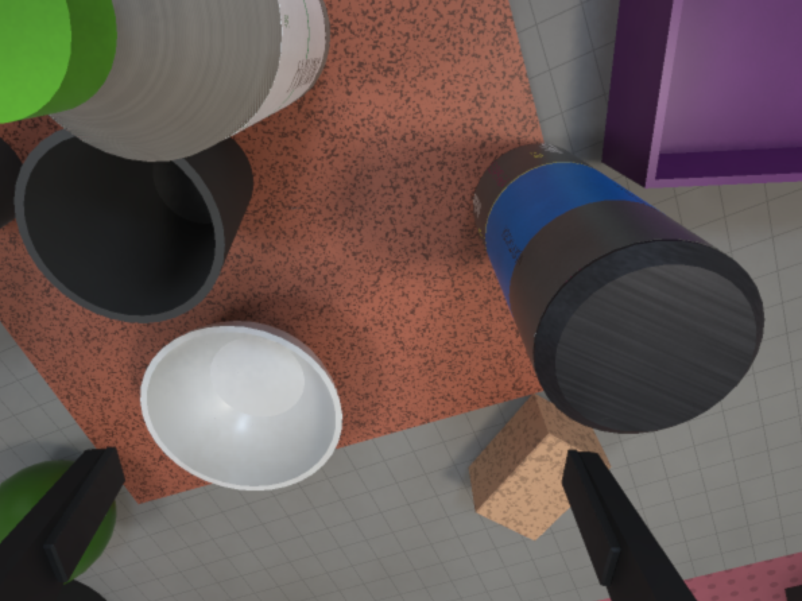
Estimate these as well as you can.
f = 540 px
- How much do the fingers need to go left or right to get in line with the box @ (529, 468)? Reply in plain English.
- It's 8.2 cm right.
- How much do the fingers need to go left or right to get in line with the can? Reply in plain English.
- It's 6.1 cm right.
- How much do the fingers need to go left or right to get in line with the bowl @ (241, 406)? Reply in plain English.
- It's 6.8 cm left.
- How much do the fingers need to go left or right to get in line with the bottle? Reply in plain English.
- It's 3.0 cm left.
- How much do the fingers need to go left or right to get in line with the cup @ (131, 224)? Reply in plain English.
- It's 9.6 cm left.
